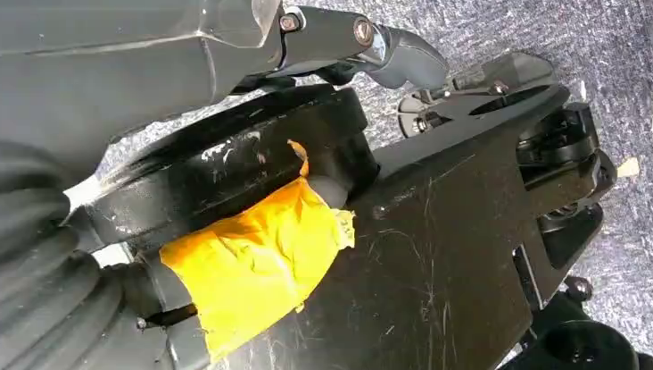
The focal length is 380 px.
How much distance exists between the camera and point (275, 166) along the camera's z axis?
0.123 meters

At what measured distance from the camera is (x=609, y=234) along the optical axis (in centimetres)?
36.1

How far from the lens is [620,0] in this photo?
0.304 metres

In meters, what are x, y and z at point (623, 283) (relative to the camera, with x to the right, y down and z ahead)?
(0.304, 0.101, 0.371)

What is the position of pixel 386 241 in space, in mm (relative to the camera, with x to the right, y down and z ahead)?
(21, 20, 134)

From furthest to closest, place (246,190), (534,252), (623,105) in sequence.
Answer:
(623,105)
(534,252)
(246,190)

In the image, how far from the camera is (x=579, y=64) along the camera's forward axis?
0.334m

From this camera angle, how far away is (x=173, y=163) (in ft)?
0.385

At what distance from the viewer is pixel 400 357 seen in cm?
13.5

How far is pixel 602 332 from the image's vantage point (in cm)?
22.8

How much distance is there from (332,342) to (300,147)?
6.6 cm

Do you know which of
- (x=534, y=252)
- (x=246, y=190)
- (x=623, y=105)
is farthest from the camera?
(x=623, y=105)

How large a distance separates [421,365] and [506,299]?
4.8 cm

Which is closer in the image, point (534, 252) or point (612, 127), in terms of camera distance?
point (534, 252)

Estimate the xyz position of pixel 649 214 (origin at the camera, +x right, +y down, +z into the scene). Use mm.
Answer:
(304, 28, 341)

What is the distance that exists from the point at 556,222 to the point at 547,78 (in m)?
0.219

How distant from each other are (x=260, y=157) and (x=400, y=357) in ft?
0.283

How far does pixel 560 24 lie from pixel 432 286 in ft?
1.024

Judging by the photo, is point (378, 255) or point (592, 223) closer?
point (378, 255)

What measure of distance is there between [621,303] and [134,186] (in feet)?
1.531

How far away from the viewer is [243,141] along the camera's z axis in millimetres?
119

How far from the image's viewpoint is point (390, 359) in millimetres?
134
